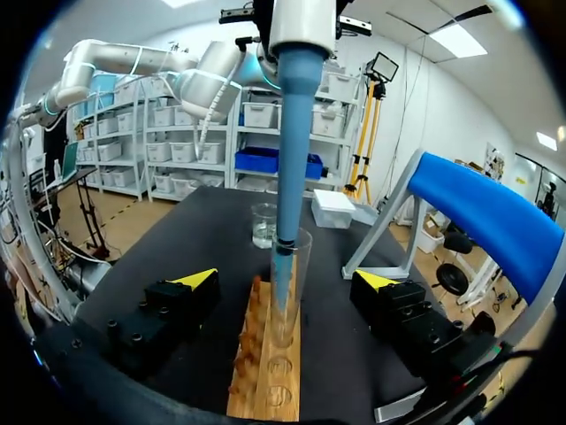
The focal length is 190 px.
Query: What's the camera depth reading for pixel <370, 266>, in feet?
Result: 1.2
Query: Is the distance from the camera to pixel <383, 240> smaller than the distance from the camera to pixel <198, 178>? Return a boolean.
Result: true
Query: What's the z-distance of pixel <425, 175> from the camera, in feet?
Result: 0.7
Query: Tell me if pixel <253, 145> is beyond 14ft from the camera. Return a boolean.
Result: false
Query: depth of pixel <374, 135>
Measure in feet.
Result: 5.7
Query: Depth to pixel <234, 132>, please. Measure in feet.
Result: 5.5
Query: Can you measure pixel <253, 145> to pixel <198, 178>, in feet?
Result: 2.6
